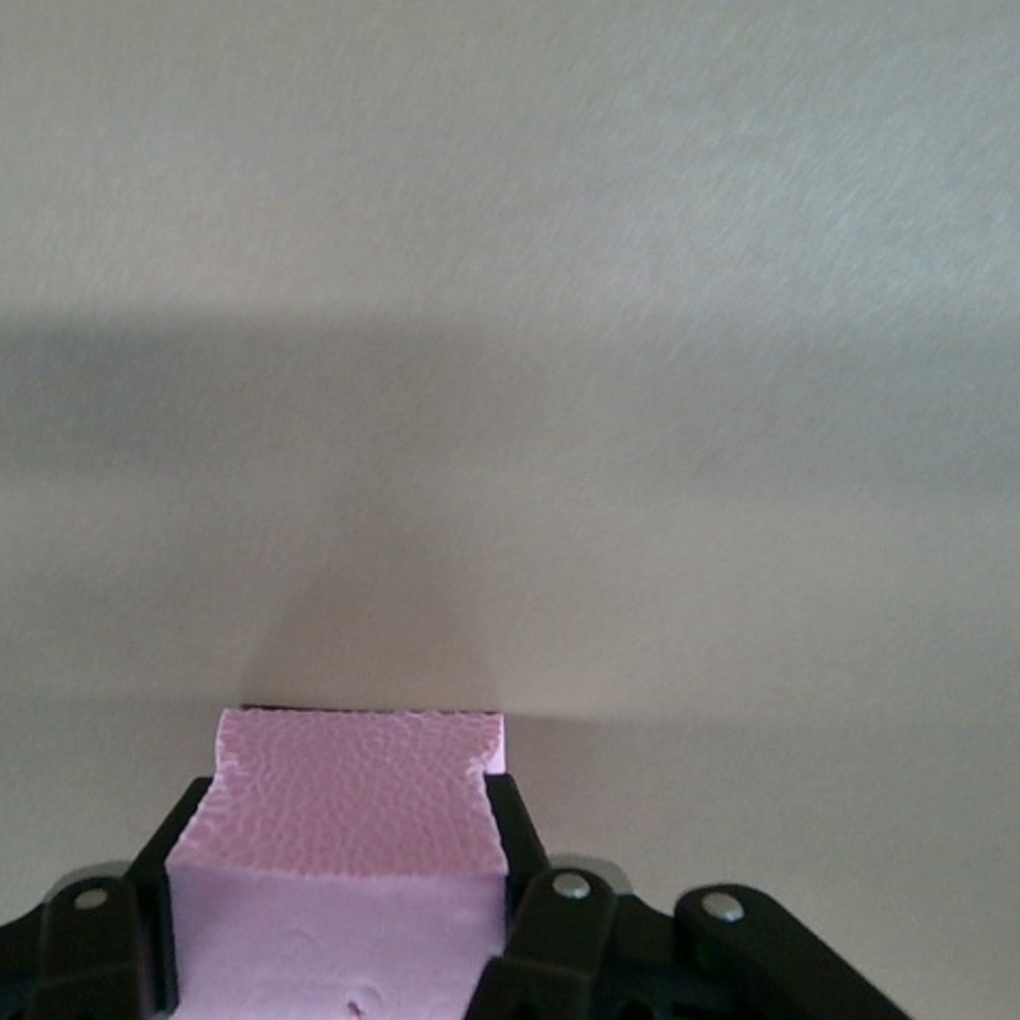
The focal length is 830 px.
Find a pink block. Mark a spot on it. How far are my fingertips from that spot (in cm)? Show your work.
Where the fingertips would meet: at (352, 812), depth ≈ 16.4 cm
Pink block: at (338, 861), depth ≈ 12.7 cm
Forward = object depth - fingertip depth = 12.7 - 16.4 = -3.7 cm
Right of the fingertips ≈ 0.0 cm
Down from the fingertips ≈ -0.6 cm
Straight-line distance = sqrt(forward^2 + right^2 + down^2) = sqrt((-3.7)^2 + 0.0^2 + (-0.6)^2) = 3.7 cm
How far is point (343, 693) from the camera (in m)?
0.176
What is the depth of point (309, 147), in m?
0.150
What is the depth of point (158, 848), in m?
0.129
